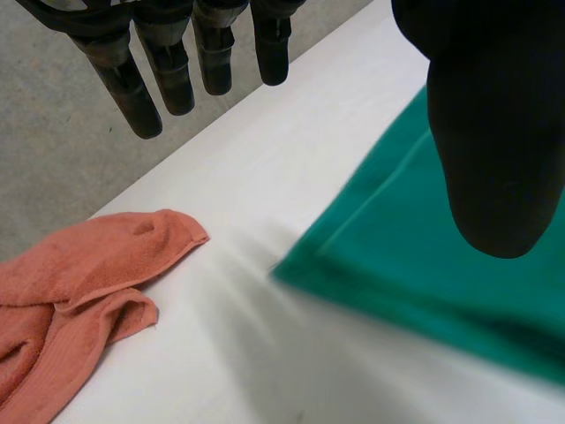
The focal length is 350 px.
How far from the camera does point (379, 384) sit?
182 millimetres

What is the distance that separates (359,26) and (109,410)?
71.8 centimetres

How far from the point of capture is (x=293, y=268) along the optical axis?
0.280m

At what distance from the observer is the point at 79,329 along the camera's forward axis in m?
0.312

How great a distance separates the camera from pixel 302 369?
0.694 ft

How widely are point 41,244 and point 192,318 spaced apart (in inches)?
10.14

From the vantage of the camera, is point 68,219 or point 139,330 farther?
point 68,219

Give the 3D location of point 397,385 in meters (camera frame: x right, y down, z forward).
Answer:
(0.059, 0.088, 0.178)

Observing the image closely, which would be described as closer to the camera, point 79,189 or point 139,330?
point 139,330

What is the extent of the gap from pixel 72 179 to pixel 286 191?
1.524 feet

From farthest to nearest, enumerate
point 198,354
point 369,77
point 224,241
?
point 369,77 → point 224,241 → point 198,354

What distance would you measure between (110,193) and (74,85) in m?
0.197

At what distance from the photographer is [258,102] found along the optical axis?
2.032ft

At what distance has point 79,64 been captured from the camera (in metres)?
0.567

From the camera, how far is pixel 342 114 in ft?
1.457

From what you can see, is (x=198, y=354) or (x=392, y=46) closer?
(x=198, y=354)

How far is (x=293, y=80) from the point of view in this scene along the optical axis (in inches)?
23.83

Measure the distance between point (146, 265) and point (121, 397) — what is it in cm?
12.5

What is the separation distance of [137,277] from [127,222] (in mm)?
146

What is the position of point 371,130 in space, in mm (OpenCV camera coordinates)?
(100, -97, 395)

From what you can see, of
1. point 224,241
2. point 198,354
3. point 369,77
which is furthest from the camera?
point 369,77

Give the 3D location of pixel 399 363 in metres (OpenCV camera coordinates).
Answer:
(0.063, 0.080, 0.186)

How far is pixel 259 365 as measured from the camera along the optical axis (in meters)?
0.228
